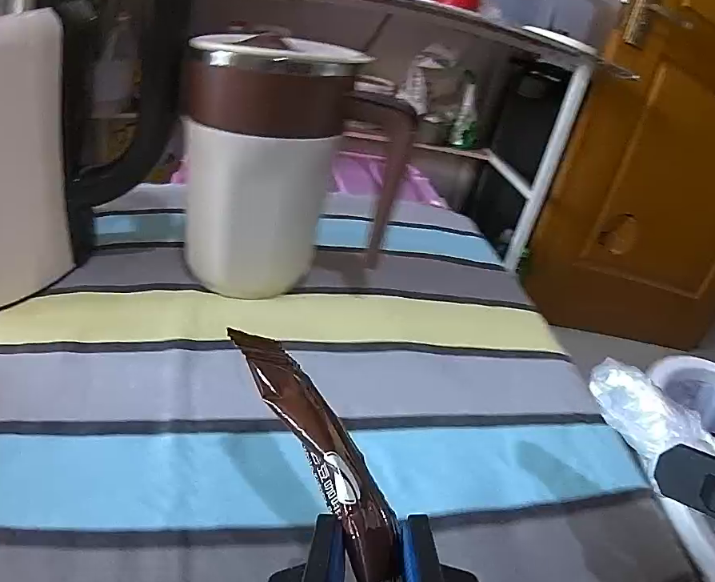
<question>Give me the range from the camera to the spot at (273, 58). Measure in centimeters. Digits only.</question>
<answer>20.3</answer>
<question>Can you tell how far the spot at (242, 166) is from the camera? Measure in centimeters. Digits only.</question>
<answer>22.6</answer>
<question>Say how much deeper the spot at (160, 332) sits than the spot at (52, 380). Measure in centimeters. Digits only.</question>
<answer>4.0</answer>
<question>Let me know the depth of the spot at (2, 544). Measure in centimeters. Digits only.</question>
<answer>12.4</answer>
<question>Is the spot at (45, 282) more remote from the camera than the spot at (596, 99)?</question>
<answer>no</answer>
<question>How far are the spot at (242, 166) and the spot at (273, 58) from each other? Measure in centimeters. Digits only.</question>
<answer>5.4</answer>
